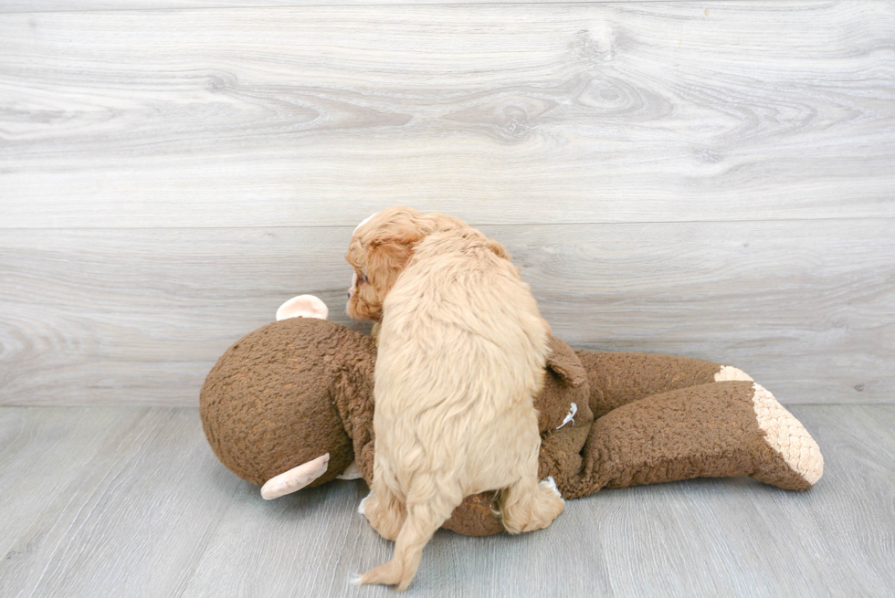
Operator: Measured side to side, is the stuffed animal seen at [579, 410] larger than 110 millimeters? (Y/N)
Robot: Y.
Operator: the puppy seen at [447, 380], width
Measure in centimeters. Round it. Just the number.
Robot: 14
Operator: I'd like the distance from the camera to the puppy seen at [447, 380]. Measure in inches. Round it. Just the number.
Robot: 26
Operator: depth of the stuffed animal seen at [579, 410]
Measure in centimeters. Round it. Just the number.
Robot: 83
